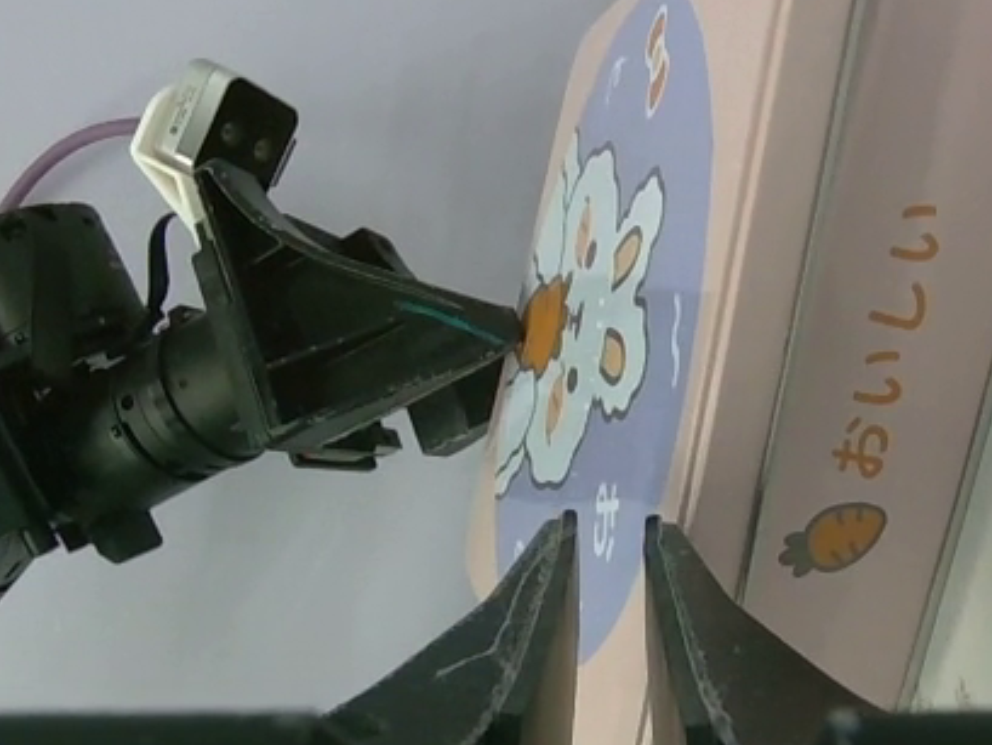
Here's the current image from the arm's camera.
To bring the tool in line with the box at pixel (816,117), nudge it right.
